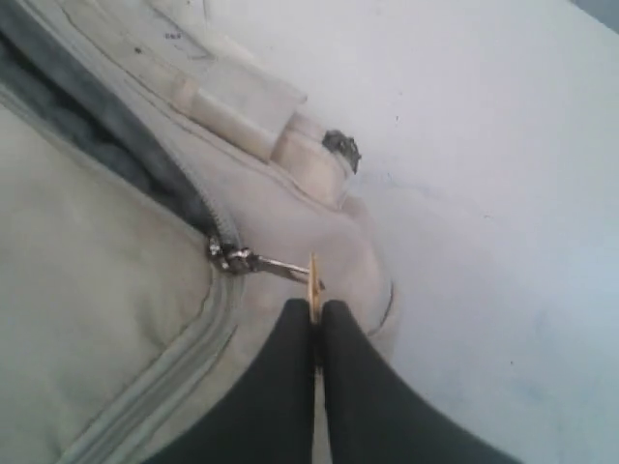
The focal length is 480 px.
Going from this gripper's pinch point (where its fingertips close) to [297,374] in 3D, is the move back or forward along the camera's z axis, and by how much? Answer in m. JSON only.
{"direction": "back", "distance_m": 0.036}

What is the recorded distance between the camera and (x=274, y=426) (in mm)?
68

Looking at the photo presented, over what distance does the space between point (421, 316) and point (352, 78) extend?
20.7 cm

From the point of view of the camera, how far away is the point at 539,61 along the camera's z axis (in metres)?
0.463

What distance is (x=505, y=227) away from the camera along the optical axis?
405mm

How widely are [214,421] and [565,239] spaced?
0.417m

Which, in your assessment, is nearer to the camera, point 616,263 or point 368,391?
point 368,391

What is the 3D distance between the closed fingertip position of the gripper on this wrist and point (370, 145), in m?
0.297

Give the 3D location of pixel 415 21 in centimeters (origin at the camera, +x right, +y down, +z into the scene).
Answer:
(9.9, -17.5, 44.4)

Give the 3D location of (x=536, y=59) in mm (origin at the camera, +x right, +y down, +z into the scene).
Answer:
(219, -146, 463)

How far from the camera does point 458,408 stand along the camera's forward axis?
0.353 meters

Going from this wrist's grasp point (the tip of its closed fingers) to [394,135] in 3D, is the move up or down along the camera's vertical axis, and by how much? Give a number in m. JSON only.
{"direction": "up", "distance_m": 0.098}

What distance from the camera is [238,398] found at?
0.077 meters

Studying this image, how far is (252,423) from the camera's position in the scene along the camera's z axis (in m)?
0.069

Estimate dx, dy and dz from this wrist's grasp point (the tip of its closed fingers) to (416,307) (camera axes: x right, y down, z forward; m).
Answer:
(0.081, 0.041, 0.248)

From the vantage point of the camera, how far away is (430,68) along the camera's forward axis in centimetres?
43.4

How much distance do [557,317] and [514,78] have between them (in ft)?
0.720

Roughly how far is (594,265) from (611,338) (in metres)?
0.061

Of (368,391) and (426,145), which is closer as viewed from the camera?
(368,391)

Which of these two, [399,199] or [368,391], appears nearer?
[368,391]

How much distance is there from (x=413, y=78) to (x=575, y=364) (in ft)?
0.893

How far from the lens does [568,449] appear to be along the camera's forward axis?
36.1 centimetres

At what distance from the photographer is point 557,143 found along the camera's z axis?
441 mm

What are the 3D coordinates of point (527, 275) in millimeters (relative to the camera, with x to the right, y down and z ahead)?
(181, 53, 397)

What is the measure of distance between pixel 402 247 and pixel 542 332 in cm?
13.1
